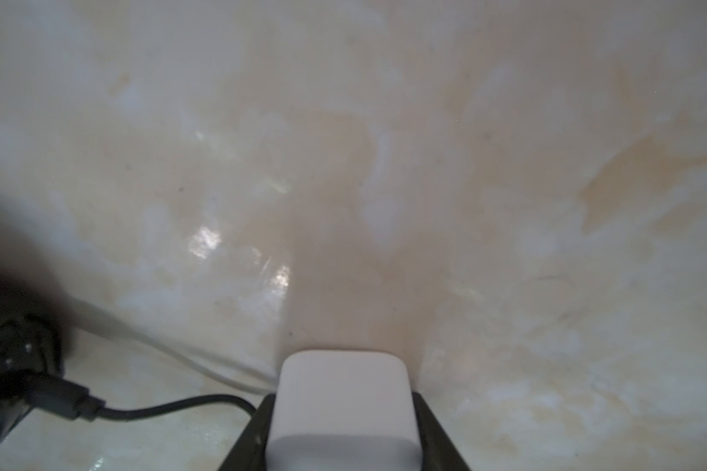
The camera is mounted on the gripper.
Say whether the power strip at (339, 411) is less than 0.05 m from the pincer tips. -> Yes.
